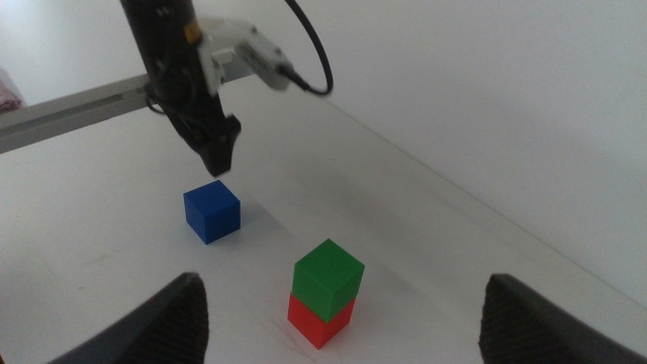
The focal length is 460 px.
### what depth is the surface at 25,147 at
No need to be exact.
68 cm.

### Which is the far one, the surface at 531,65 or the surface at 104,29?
The surface at 104,29.

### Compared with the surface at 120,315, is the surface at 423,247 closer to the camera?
No.

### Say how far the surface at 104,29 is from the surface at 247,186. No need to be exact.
53 cm.

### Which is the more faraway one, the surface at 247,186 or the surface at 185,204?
The surface at 247,186.

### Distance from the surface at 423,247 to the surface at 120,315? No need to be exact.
38 cm.

